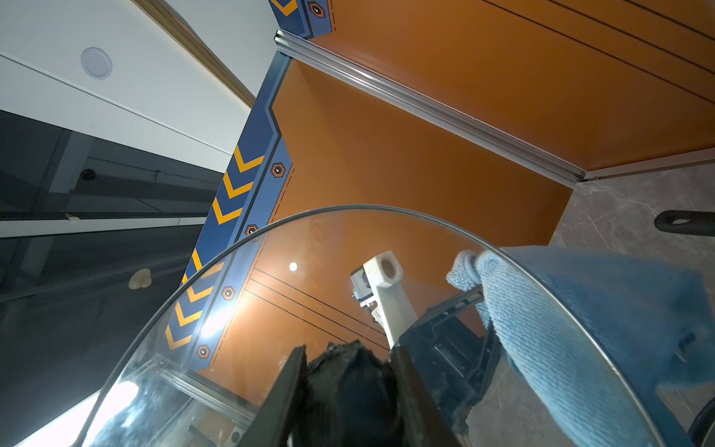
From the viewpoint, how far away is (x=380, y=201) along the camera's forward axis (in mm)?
757

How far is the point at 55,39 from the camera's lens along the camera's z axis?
1086 mm

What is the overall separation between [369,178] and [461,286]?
58.4 cm

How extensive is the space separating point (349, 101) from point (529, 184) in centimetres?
57.7

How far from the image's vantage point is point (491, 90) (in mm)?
568

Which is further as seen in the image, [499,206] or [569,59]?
[499,206]

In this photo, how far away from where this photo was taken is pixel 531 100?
54.0 centimetres

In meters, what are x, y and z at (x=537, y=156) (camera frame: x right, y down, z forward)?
(0.528, -0.163, 0.704)

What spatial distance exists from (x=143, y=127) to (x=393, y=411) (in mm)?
2168

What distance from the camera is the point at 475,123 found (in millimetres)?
708

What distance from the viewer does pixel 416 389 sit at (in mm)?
70

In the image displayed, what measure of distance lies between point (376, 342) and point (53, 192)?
232.9 cm

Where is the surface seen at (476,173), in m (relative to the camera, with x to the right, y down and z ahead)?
(0.374, -0.124, 0.739)

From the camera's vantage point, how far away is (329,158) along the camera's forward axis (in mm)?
766

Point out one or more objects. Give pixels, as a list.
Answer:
- cloth (533, 324)

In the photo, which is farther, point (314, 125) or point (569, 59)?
point (314, 125)

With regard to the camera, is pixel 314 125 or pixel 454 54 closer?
pixel 454 54

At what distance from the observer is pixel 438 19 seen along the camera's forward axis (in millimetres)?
459
